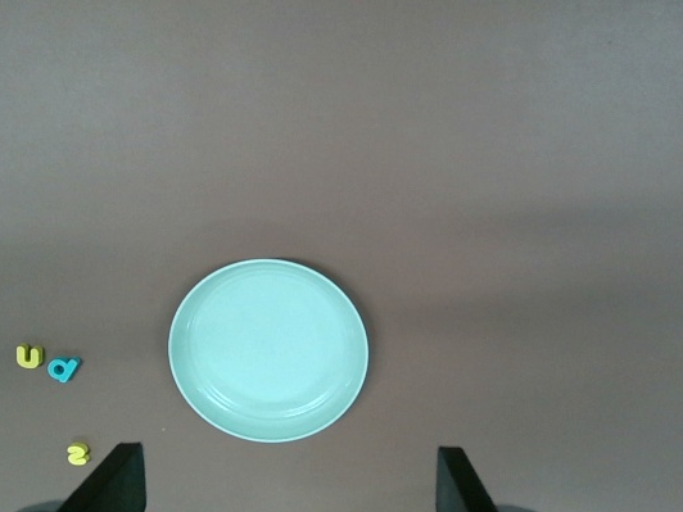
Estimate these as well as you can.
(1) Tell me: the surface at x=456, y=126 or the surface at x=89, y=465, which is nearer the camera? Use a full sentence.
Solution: Of the surface at x=456, y=126 and the surface at x=89, y=465, nearest the camera position is the surface at x=456, y=126.
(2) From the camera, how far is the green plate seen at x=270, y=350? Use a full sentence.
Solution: Looking through the camera, the green plate seen at x=270, y=350 is about 509 millimetres away.
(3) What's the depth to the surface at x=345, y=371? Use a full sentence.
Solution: The surface at x=345, y=371 has a depth from the camera of 507 millimetres.
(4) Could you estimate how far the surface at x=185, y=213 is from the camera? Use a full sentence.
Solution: The surface at x=185, y=213 appears at a camera distance of 478 millimetres.
